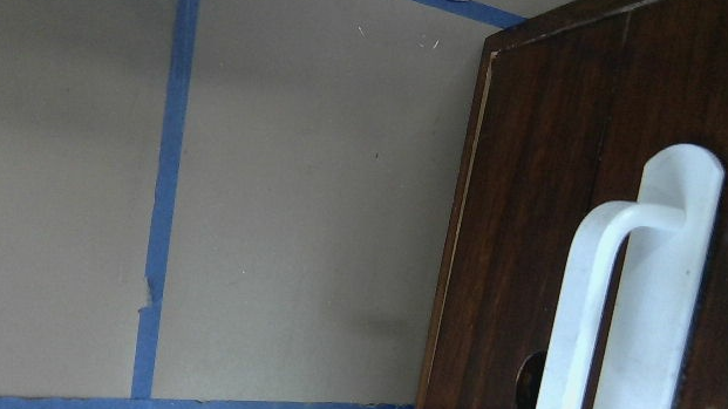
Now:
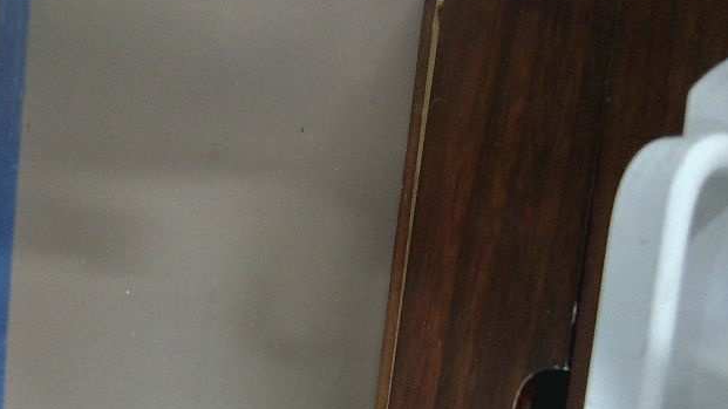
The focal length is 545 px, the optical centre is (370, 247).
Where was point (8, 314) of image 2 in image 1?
[164, 282]
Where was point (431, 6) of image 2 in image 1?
[487, 58]
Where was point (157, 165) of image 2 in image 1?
[268, 181]
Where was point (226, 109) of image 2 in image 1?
[320, 140]
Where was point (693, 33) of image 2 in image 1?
[656, 120]
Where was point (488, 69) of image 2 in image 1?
[522, 119]
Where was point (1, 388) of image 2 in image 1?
[156, 333]
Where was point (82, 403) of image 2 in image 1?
[207, 349]
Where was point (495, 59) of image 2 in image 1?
[528, 111]
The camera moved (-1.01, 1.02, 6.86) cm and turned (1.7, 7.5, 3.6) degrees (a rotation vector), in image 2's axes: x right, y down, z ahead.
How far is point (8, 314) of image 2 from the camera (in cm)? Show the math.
In image 1: (164, 282)
Lens distortion: small
Without the rotation = (164, 282) rotated by (-1.7, -7.5, -3.6) degrees = (80, 317)
Shift in x = 80 − 8 = 72 px
Pixels from centre = 80 − 370 = -290 px
Depth = (focal length × move right − pixels from centre × move ahead) / shift = (545 × (-1.01) − (-290) × 6.86) / 72 = (-550.45 − (-1989.4)) / 72 = 1438.95 / 72 = 20.0 cm
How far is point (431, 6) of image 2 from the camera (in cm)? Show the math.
In image 1: (487, 58)
Lens distortion: small
Without the rotation = (487, 58) rotated by (-1.7, -7.5, -3.6) degrees = (402, 75)
Shift in y = 75 − 6 = 69 px
Pixels from centre = 75 − 247 = -172 px
Depth = (focal length × move down − pixels from centre × move ahead) / shift = (545 × 1.02 − (-172) × 6.86) / 69 = (555.9 − (-1179.92)) / 69 = 1735.82 / 69 = 25.2 cm
